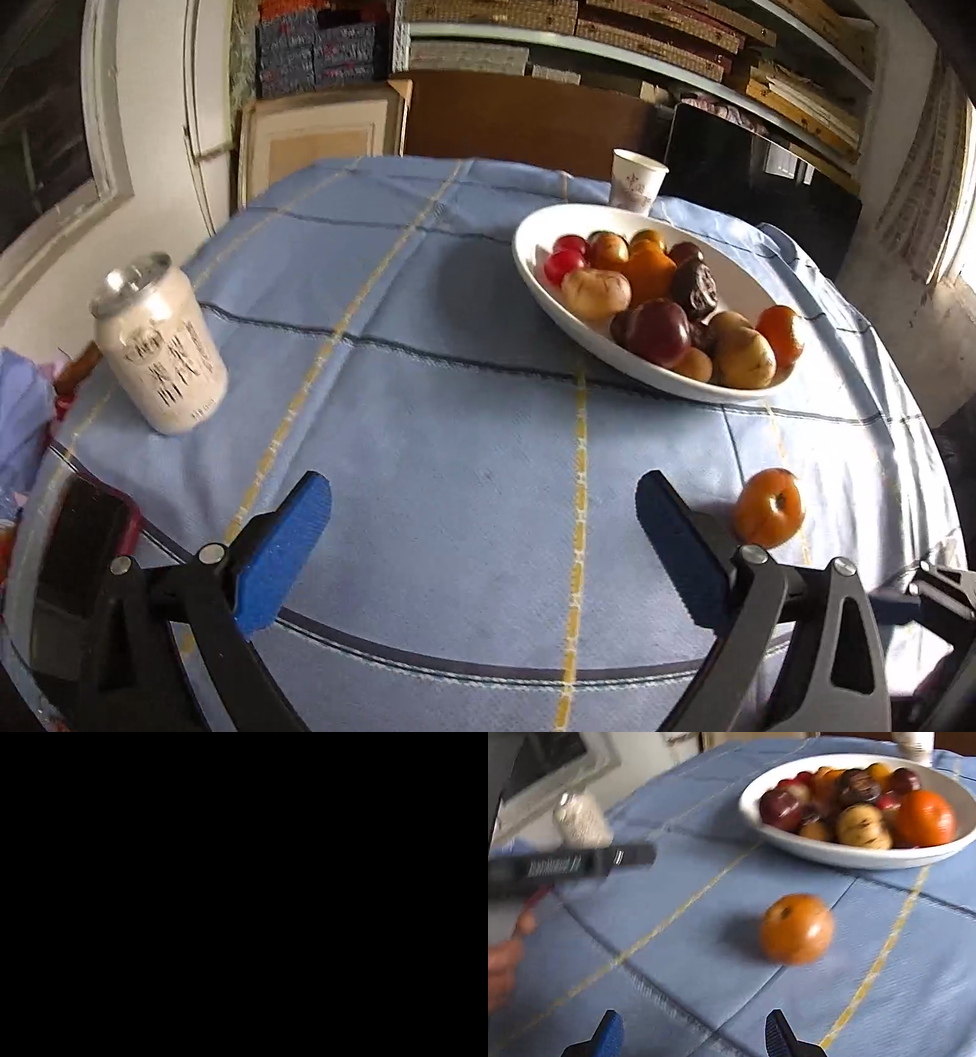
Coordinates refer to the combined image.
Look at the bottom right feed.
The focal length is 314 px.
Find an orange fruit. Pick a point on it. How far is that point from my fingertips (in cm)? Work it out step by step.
Where the fingertips would meet: pixel (698, 1024), depth ≈ 12.9 cm
Orange fruit: pixel (795, 927), depth ≈ 16.7 cm
Ahead = object depth - fingertip depth = 16.7 - 12.9 = 3.8 cm
Right of the fingertips ≈ 5.4 cm
Down from the fingertips ≈ -4.2 cm
Total distance = √(ahead² + right² + down²) = √(3.8² + 5.4² + (-4.2)²) = 7.8 cm
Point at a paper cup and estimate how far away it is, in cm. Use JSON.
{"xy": [911, 734], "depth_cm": 29.2}
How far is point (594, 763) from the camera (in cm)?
128.5
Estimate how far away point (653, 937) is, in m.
0.248
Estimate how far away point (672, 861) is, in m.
0.326
